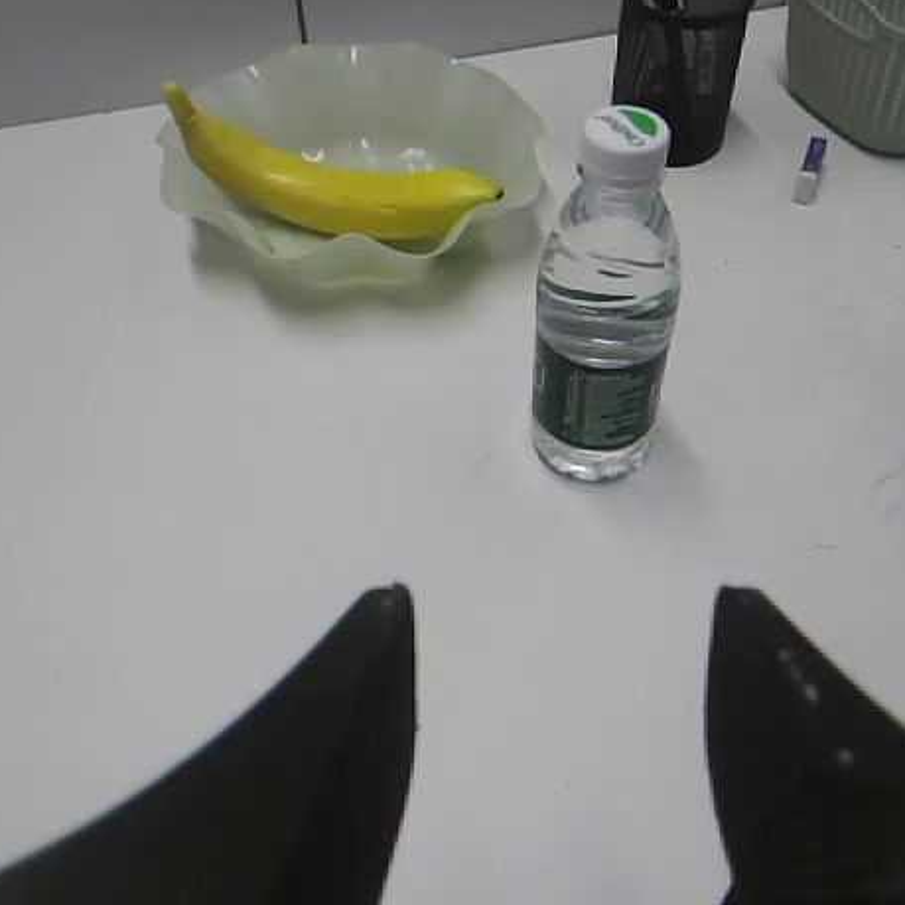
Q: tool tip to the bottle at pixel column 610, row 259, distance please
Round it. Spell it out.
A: Twenty-six centimetres
